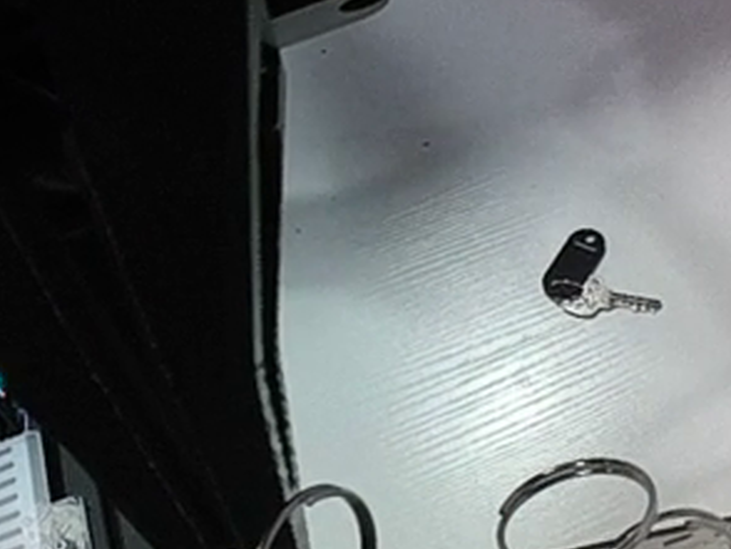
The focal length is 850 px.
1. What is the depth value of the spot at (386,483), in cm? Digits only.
42.1
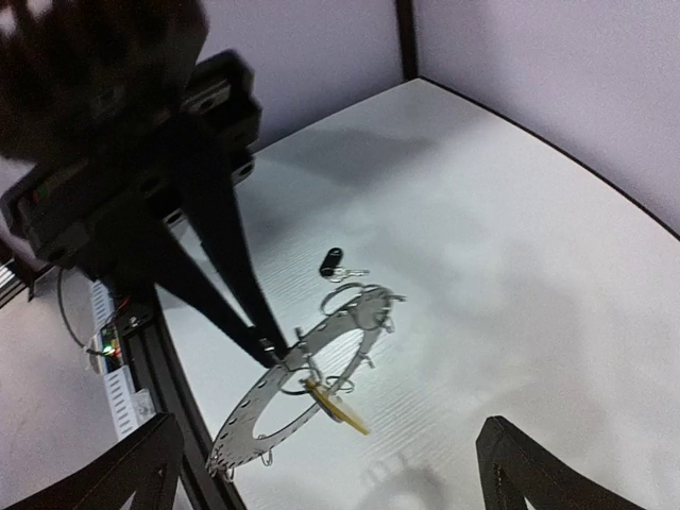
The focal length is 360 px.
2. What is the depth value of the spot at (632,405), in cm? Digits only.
28.6
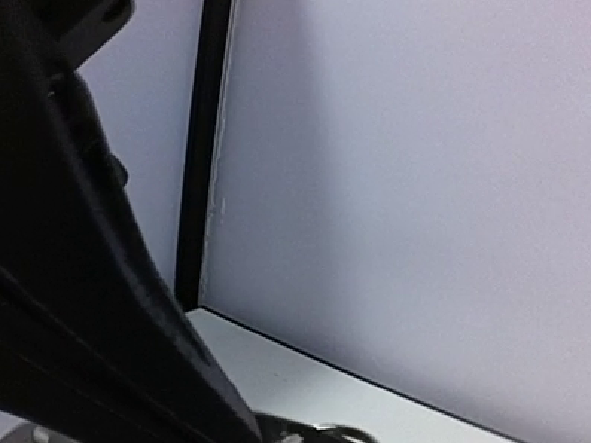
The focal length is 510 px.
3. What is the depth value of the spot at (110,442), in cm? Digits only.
5.9
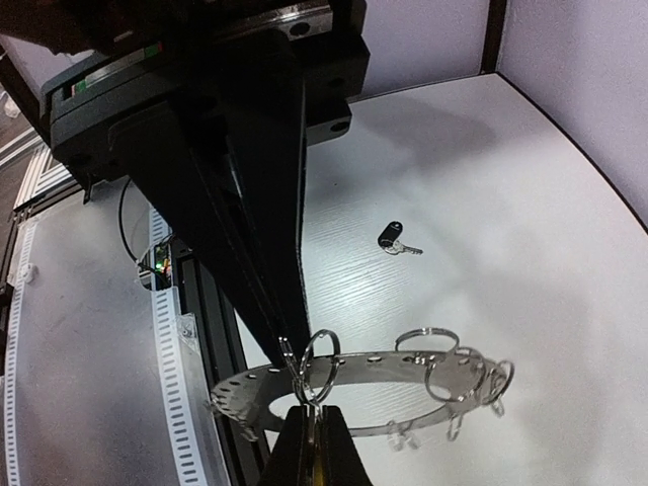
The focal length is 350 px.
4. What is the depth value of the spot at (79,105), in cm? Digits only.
6.9
